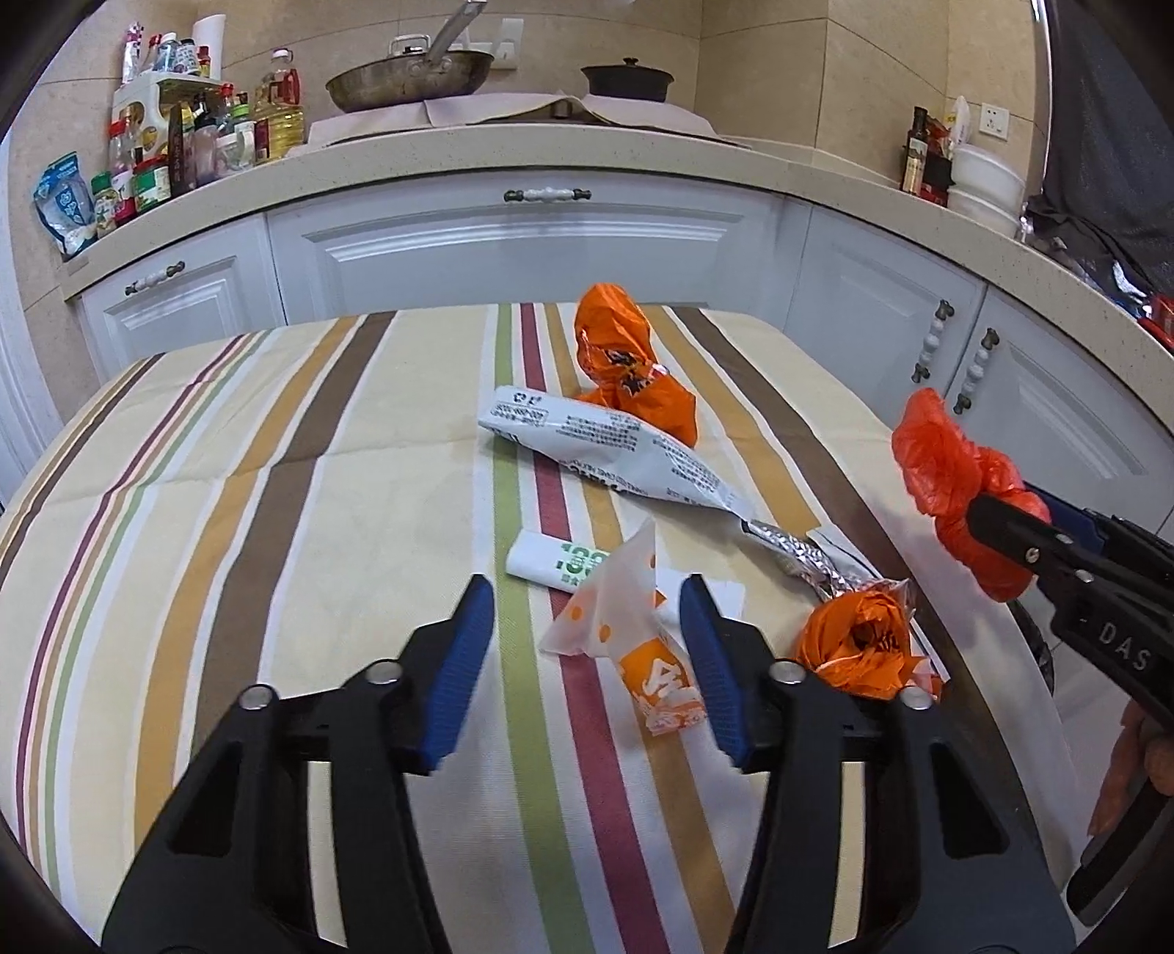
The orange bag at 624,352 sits 0.224 metres from the camera.
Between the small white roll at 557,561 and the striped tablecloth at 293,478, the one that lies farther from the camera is the striped tablecloth.
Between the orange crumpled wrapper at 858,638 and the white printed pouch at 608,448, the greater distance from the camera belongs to the white printed pouch.
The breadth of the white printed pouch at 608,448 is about 0.034 metres.
